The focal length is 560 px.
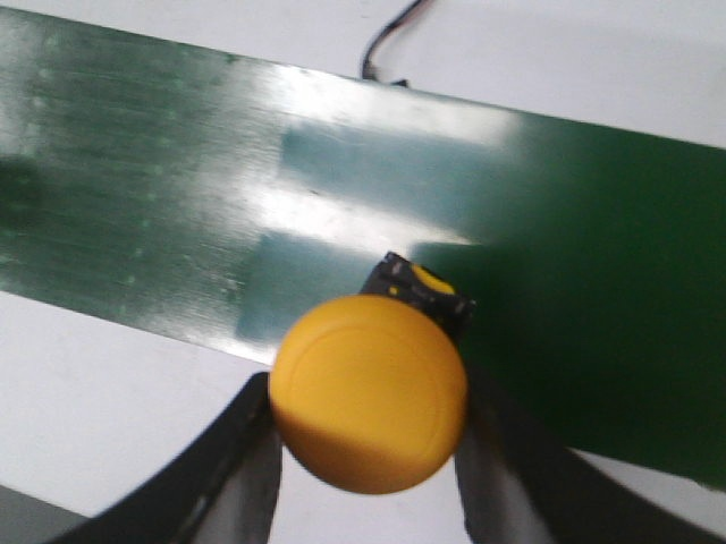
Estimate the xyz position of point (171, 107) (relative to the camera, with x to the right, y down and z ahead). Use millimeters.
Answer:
(-95, -77, 286)

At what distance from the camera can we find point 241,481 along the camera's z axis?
0.262 ft

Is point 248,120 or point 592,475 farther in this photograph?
point 248,120

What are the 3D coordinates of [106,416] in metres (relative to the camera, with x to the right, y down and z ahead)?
(-0.168, 0.104, 0.373)

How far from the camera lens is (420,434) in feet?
0.318

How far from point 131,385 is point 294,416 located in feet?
1.012

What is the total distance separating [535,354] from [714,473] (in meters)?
0.090

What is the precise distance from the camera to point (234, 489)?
7.7 centimetres

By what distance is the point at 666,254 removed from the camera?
0.248 metres

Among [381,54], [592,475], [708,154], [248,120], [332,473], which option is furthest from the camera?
[381,54]

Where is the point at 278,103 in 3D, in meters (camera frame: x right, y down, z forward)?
(-0.040, -0.076, 0.276)

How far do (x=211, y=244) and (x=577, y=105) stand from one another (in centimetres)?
21.9

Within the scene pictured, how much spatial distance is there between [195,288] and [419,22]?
204 mm

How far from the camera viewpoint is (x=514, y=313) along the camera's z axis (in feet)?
0.849

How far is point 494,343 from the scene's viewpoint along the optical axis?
0.261m

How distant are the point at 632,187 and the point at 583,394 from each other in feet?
0.313

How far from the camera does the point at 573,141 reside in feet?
0.832

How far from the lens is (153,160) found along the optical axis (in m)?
0.288

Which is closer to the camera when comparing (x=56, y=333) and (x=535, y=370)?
(x=535, y=370)

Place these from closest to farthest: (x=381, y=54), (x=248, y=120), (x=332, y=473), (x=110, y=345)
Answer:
(x=332, y=473) < (x=248, y=120) < (x=381, y=54) < (x=110, y=345)

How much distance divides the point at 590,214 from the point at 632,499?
20.4 cm

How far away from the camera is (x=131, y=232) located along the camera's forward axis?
29.1 centimetres

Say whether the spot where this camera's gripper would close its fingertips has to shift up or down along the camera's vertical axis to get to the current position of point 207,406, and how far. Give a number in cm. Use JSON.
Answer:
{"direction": "down", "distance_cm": 6.3}

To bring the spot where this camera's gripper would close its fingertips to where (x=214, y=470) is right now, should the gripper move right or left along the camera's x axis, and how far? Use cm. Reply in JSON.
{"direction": "left", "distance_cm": 2.3}

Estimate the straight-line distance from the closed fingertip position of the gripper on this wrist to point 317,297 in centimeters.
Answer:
16.0

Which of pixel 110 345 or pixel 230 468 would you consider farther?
pixel 110 345

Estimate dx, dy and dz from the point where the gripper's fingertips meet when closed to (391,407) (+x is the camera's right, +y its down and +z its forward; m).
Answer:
(0.003, -0.006, -0.019)
